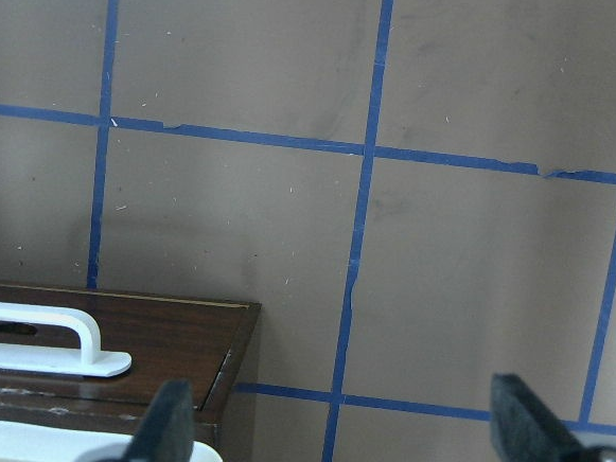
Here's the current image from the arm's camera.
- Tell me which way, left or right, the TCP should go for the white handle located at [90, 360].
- Should be left.
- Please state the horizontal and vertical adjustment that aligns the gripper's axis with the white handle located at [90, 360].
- You'd move 14.5 cm left and 5.2 cm down.
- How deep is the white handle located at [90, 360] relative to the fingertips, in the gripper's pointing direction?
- I'd say 14.1 cm.
